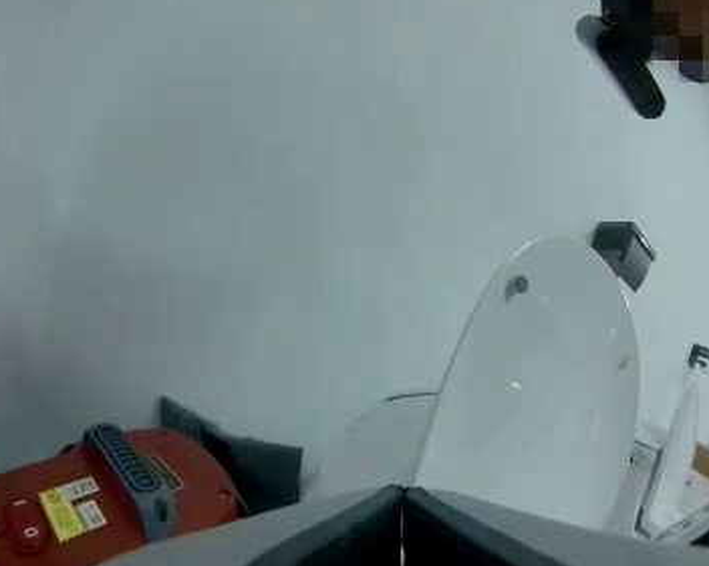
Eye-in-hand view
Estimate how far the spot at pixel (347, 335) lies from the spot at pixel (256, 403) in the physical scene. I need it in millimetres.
201
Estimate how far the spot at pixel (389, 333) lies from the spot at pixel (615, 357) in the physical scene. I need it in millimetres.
368
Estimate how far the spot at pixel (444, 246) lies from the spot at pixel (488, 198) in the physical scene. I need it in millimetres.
144
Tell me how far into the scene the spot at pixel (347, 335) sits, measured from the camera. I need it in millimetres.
531
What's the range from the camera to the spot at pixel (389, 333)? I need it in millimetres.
549
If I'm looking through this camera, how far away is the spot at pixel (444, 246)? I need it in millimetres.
565
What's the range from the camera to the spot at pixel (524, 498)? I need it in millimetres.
231
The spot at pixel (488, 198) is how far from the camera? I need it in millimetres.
580
